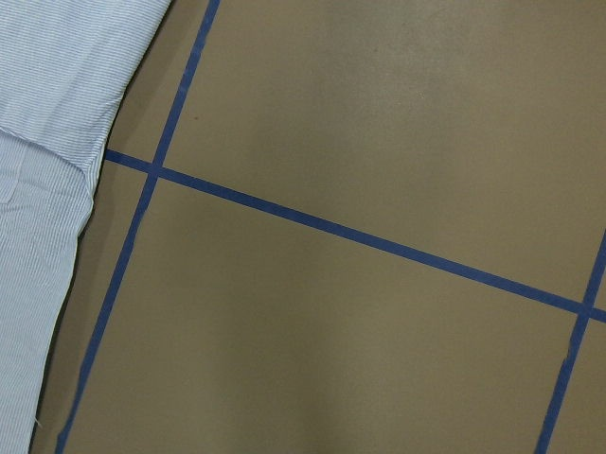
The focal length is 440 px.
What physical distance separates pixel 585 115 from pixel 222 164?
1.072ft

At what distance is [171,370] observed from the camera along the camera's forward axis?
1.285 ft

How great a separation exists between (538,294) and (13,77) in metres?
0.51

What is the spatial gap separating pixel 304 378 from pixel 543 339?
21.1 centimetres

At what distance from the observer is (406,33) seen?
15.57 inches

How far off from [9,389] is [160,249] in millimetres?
180

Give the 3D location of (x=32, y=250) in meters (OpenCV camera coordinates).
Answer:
(-0.247, 0.022, 0.397)

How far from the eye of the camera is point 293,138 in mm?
396

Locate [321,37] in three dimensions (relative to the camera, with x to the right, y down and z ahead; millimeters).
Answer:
(16, -172, 398)

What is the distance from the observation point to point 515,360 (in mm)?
381

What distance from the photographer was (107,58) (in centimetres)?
38.6

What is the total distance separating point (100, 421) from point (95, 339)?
2.90 inches

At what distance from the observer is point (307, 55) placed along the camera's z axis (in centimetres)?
39.8

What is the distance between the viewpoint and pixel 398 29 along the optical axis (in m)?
0.40

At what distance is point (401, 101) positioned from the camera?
393 millimetres

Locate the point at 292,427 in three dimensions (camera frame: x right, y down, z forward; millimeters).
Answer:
(-11, 178, 386)

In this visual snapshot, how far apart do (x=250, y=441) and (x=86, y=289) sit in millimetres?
200

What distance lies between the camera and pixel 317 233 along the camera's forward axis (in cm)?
39.2
